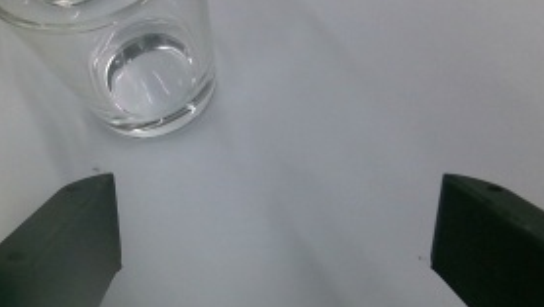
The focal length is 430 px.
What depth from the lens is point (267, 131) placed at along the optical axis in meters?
0.199

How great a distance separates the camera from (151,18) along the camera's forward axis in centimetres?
13.8

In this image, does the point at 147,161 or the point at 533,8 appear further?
the point at 533,8

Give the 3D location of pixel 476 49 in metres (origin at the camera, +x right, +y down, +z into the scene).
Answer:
(0.098, -0.050, 0.214)

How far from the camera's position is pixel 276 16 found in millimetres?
227

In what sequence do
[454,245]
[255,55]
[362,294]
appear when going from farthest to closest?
1. [255,55]
2. [362,294]
3. [454,245]

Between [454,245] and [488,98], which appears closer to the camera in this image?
[454,245]

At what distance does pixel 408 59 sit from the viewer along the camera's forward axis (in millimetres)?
213

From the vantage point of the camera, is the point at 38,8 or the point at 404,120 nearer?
the point at 404,120

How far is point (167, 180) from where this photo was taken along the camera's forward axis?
19.1 cm

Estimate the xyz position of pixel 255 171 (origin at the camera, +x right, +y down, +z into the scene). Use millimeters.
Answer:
(-8, 8, 191)

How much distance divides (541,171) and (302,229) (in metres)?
0.104

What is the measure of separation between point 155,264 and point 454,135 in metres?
0.143

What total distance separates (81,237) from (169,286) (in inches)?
3.97

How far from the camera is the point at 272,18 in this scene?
0.227 meters

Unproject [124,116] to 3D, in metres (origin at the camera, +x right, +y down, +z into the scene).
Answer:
(-0.064, -0.016, 0.180)

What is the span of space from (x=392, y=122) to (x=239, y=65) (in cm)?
7.9

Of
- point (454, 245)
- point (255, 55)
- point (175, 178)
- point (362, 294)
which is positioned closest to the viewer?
point (454, 245)

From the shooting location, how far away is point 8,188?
191 mm

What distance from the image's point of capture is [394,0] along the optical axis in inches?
8.99

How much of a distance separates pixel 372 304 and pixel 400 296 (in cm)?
1.1

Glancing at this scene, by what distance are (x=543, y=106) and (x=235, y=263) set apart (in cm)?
15.4

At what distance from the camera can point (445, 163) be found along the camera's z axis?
0.191m
